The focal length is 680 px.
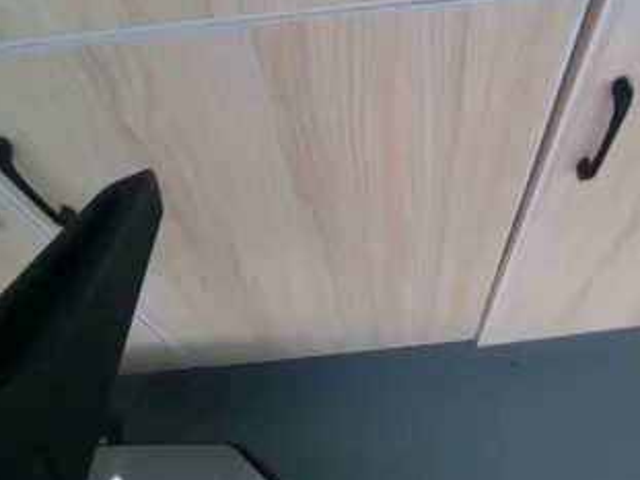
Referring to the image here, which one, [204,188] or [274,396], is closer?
[204,188]

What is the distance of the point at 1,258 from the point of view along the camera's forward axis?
70.4cm

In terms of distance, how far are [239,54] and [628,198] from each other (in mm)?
456

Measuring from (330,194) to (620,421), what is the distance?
73.7 centimetres

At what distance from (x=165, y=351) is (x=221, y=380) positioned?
12.9 cm

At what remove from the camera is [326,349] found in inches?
43.49

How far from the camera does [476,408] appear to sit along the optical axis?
1.090 meters

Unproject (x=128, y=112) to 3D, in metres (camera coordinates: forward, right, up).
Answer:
(0.488, -0.135, 0.091)

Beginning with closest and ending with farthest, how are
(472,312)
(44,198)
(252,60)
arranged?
(252,60) < (44,198) < (472,312)

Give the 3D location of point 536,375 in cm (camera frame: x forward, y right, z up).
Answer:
(110.1, 36.0, -22.6)

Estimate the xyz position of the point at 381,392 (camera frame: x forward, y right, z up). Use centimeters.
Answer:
(110.4, 10.2, -24.8)

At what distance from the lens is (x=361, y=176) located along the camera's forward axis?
60.0 centimetres

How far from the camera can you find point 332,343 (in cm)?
108.1

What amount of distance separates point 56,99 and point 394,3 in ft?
0.783

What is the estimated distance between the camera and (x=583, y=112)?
1.726ft

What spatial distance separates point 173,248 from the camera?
27.93 inches

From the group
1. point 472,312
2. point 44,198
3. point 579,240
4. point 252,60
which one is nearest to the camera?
point 252,60

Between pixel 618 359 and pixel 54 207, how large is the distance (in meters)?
0.916

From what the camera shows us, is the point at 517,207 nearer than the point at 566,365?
Yes

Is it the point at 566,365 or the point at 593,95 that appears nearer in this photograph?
the point at 593,95

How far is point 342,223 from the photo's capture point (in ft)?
2.247

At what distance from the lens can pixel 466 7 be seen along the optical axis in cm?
41.3

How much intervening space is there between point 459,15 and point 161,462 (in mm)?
700
